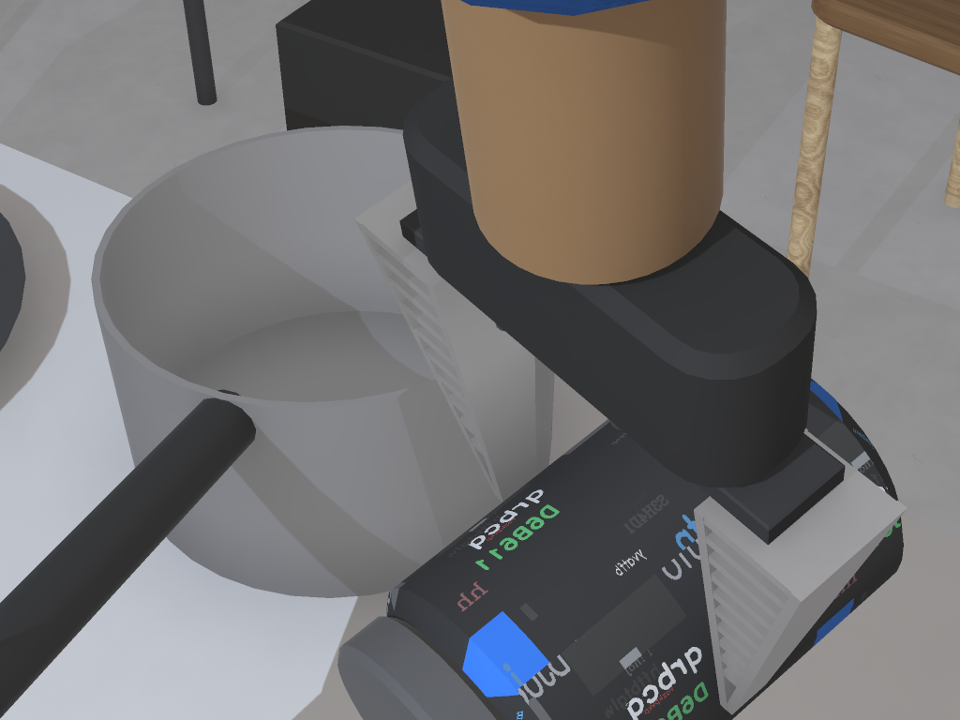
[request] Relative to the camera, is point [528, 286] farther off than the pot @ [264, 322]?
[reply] No.
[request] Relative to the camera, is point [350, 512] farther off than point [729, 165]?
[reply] No.
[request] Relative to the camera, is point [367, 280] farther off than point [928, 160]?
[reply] No.
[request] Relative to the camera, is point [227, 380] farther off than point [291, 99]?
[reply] No.
